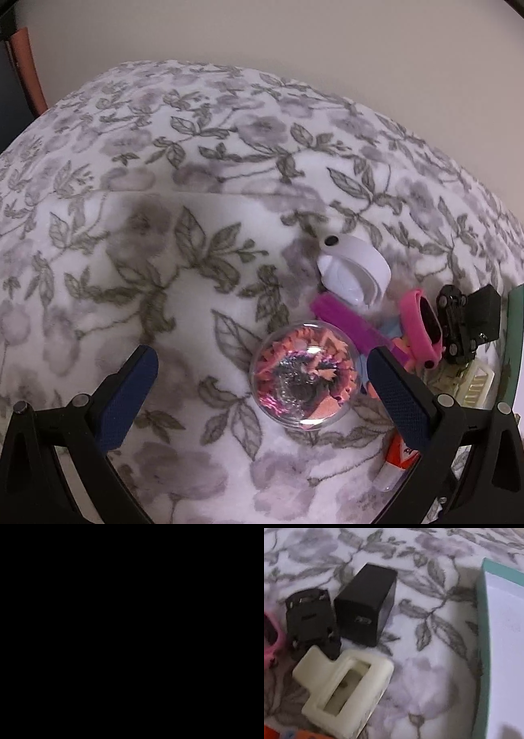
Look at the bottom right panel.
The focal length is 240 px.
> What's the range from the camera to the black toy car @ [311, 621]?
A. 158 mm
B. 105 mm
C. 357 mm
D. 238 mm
A.
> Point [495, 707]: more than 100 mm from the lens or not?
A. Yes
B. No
A.
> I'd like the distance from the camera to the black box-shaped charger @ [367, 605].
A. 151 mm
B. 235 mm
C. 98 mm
A.
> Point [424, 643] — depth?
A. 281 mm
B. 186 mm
B.
